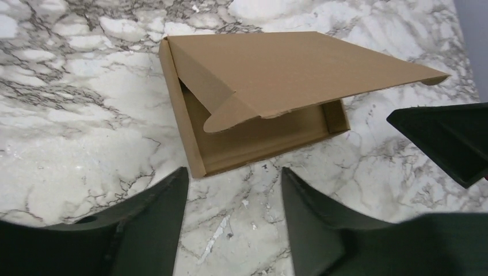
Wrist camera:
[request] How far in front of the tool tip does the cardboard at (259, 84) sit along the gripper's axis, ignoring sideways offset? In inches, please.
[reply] Roughly 1.5 inches ahead of the tips.
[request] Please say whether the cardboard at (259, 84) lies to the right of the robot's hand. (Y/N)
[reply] Y
